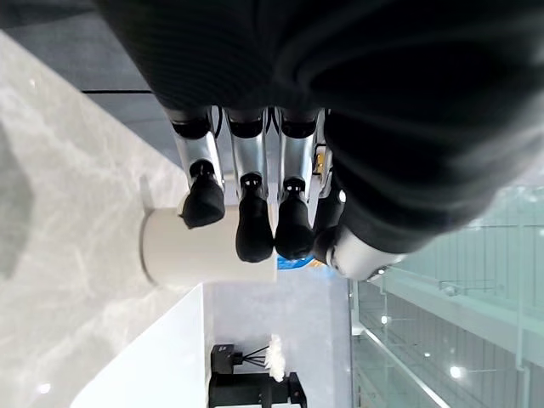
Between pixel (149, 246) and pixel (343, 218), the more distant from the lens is pixel (149, 246).
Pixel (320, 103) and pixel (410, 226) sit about 1.5 inches from each other.
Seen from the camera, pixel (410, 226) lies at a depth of 2.7 inches.
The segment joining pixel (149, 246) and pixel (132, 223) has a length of 1.1 inches.
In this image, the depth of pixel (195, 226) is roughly 4.9 inches.
